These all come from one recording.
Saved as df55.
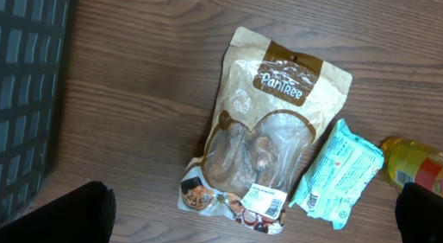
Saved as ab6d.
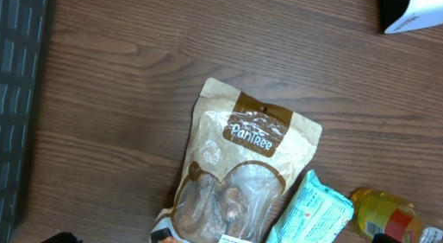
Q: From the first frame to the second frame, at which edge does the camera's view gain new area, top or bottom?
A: Top.
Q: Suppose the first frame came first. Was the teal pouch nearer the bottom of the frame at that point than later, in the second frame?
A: No.
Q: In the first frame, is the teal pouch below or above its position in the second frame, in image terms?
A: Above.
